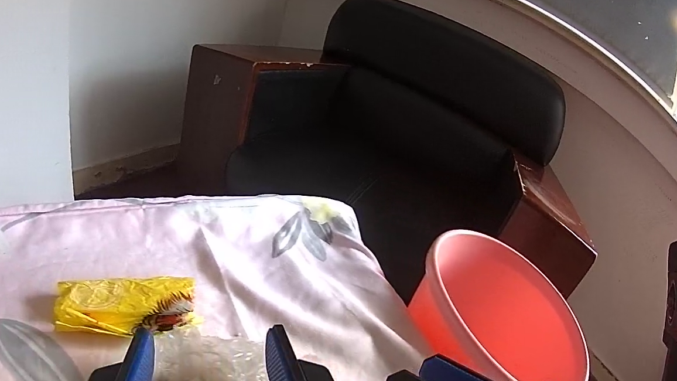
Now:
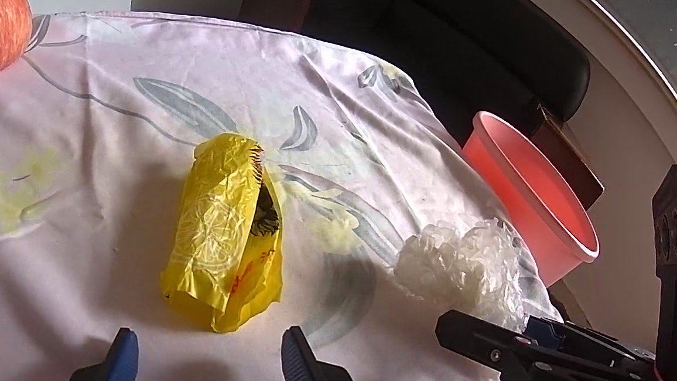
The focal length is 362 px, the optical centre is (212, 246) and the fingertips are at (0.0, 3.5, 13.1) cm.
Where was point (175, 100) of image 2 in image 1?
[26, 354]
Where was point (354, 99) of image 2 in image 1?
[257, 288]
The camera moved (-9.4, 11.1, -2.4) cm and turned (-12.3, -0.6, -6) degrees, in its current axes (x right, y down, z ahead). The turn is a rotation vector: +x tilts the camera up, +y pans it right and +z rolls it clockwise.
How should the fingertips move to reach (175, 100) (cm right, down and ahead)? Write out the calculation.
Match in image 1: (26, 354)
Lens distortion: too large to triangulate
Depth by eye ≈ 23.2 cm
Right of the camera ≈ -2.5 cm
Down from the camera ≈ -9.9 cm
From the fingertips = (right, down, depth) - fingertips = (-2.5, -9.9, 23.2) - (0.0, 3.5, 13.1) = (-2.5, -13.4, 10.1) cm
Would closing now pinch that exact spot? no
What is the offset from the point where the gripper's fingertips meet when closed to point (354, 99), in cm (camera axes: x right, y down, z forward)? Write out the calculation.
Match in image 1: (257, 288)
Lens distortion: too large to triangulate
Depth by eye ≈ 28.9 cm
Right of the camera ≈ 12.9 cm
Down from the camera ≈ -13.2 cm
From the fingertips = (right, down, depth) - fingertips = (12.9, -13.2, 28.9) - (0.0, 3.5, 13.1) = (12.9, -16.7, 15.8) cm
Would closing now pinch that exact spot? no
